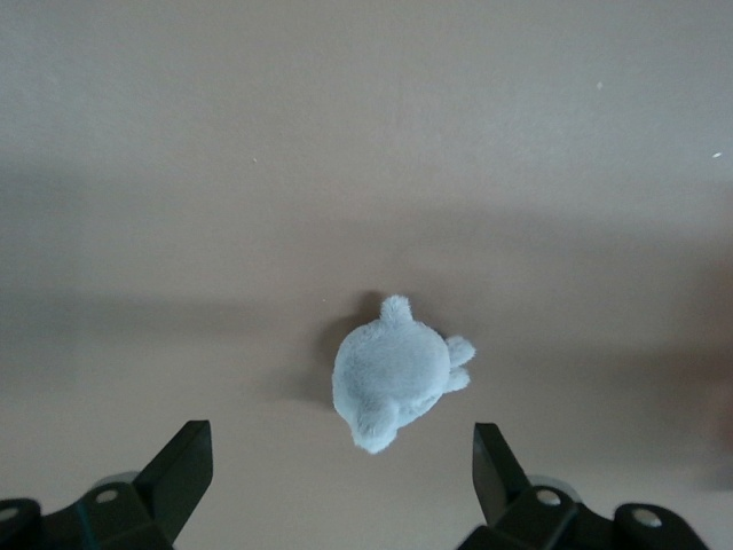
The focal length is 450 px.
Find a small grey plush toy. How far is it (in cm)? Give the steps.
Position in the image: (392, 372)
Opposite edges: (345, 420), (437, 331)
Apparent size = sqrt((437 - 345)^2 + (420 - 331)^2) = 128 px
True size: about 9.2 cm
Distance from the camera = focal length * true size / apparent size = 450 * 9.2 / 128 = 32.3 cm
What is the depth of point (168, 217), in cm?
30.5
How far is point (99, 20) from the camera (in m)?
0.268
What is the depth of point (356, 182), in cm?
32.4
